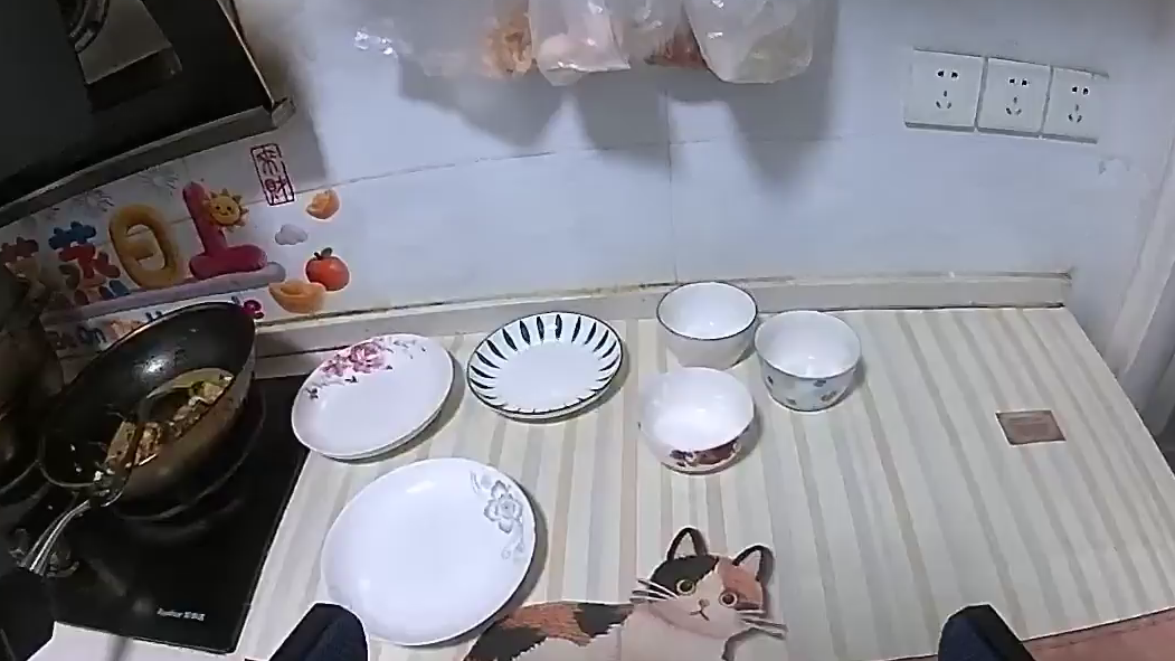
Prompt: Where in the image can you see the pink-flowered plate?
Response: 371,395

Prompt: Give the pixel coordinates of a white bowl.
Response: 708,322

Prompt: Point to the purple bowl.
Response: Purple bowl not found

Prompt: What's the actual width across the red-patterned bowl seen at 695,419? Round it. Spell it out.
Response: Twelve centimetres

